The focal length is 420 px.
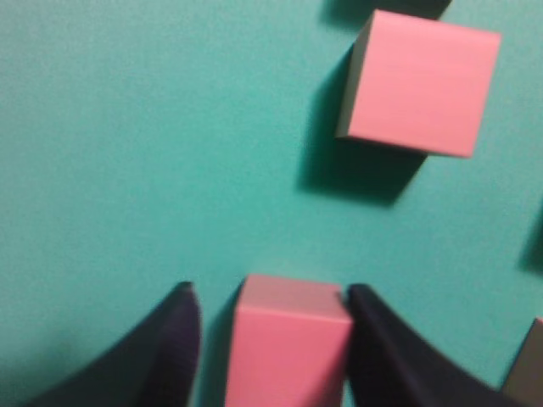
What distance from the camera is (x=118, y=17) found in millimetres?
127

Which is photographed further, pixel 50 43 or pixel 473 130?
pixel 50 43

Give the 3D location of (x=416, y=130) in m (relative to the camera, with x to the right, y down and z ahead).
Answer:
(0.034, -0.014, 0.101)

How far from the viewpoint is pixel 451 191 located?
13.0 centimetres

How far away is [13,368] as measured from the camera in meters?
0.140

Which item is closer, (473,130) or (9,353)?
(473,130)

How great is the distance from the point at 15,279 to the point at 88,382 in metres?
0.083

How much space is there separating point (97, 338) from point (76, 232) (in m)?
0.035

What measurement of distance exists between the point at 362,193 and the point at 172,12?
3.16 inches

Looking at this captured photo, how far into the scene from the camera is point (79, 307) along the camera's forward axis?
0.135 meters

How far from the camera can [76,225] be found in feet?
0.434

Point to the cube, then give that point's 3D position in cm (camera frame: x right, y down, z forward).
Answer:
(288, 340), at (0.4, 3.8, 10.4)

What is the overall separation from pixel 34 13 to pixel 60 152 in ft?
0.140

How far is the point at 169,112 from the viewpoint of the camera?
12.9 cm

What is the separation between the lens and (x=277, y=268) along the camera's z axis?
0.442 ft

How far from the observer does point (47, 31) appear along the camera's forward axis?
128mm

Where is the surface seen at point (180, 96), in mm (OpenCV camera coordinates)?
(-29, -28, 129)

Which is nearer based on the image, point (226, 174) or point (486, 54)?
point (486, 54)
